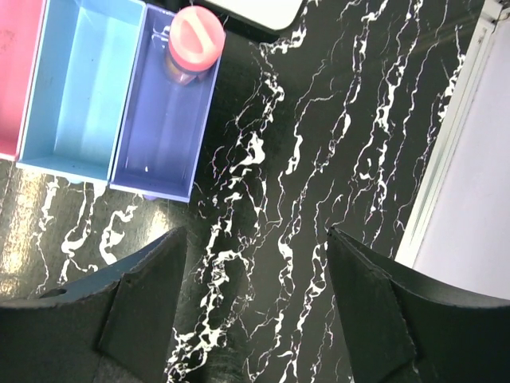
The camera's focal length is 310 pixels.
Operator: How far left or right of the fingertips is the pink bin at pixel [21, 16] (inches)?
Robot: Left: 9.2 inches.
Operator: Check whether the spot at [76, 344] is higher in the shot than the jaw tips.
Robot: No.
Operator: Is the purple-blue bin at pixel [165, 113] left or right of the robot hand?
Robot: Left.
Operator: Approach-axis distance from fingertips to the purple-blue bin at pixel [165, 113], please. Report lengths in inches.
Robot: 8.6 inches.
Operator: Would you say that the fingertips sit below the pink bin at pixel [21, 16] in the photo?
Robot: Yes.
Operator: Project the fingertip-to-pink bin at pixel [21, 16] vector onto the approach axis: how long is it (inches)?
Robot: 10.0 inches.
